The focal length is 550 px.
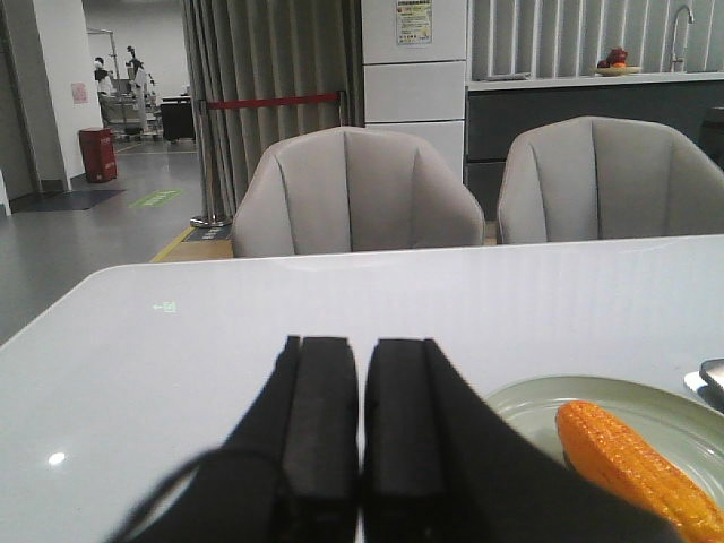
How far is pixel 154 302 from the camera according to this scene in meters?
0.708

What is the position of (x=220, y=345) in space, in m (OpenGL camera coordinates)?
(-0.154, -0.107, -0.600)

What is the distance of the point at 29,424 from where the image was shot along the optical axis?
47.7cm

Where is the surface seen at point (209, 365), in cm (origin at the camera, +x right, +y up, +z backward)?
(-15.4, -12.1, -56.1)

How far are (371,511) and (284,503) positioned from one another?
0.012 metres

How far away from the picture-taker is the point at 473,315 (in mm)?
647

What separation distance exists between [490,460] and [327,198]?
1099 mm

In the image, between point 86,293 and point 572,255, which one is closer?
point 86,293

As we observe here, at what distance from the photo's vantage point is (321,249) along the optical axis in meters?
1.154

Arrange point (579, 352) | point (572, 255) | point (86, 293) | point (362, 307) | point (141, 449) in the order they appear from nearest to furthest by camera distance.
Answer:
point (141, 449) < point (579, 352) < point (362, 307) < point (86, 293) < point (572, 255)

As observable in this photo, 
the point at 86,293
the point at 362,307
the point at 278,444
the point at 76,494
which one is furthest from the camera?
the point at 86,293

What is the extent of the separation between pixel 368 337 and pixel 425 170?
0.602 meters

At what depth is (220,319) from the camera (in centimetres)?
66.5

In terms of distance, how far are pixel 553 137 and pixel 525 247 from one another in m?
0.422

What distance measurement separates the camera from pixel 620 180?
3.884 feet

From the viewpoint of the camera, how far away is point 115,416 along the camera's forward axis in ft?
1.584

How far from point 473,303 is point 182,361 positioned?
0.341 metres

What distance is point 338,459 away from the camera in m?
0.078

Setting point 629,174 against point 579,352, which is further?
point 629,174

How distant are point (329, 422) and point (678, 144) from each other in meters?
1.271

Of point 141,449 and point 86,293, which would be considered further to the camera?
point 86,293

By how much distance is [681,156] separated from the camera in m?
1.137

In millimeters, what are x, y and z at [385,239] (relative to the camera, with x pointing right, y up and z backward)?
(47, 15, -1163)
